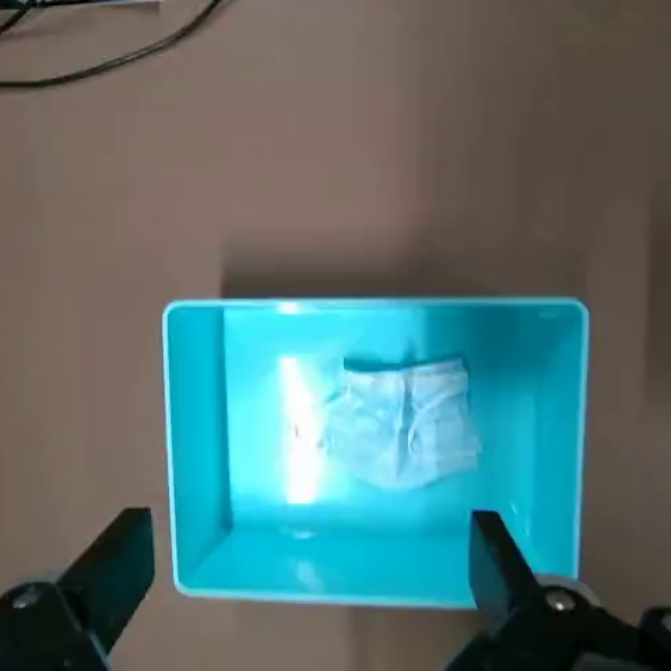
### Find the true width of the blue box. Give it in meters. No need to be exact.
about 0.32 m

### what depth is the blue box at
Give it in meters. No need to be exact.
about 0.54 m

